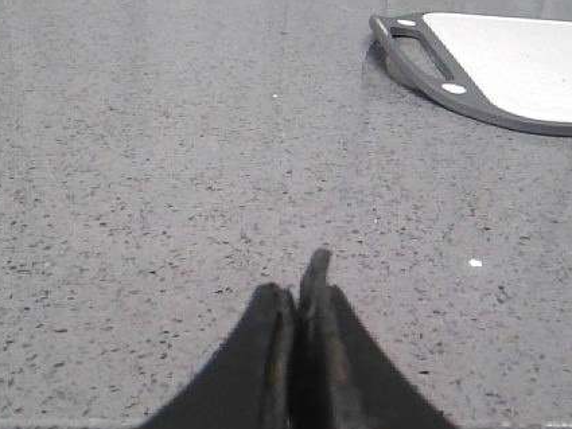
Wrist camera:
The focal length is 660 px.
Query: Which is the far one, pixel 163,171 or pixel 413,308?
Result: Pixel 163,171.
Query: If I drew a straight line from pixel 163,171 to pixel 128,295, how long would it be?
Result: About 8.8 centimetres.
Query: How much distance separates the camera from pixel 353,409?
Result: About 7.9 centimetres.
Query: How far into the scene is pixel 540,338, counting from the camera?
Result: About 22.3 centimetres.
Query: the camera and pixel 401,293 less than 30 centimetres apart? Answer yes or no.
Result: Yes.
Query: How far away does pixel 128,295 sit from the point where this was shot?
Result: About 22.5 centimetres.
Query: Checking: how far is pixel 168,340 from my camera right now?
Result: About 20.8 centimetres.
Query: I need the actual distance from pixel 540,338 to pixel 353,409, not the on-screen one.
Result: About 16.5 centimetres.
